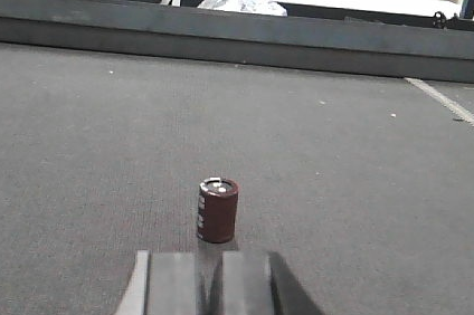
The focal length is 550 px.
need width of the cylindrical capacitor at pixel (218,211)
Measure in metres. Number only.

0.028

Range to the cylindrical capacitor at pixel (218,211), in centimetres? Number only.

40.8

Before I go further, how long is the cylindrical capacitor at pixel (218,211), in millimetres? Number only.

49

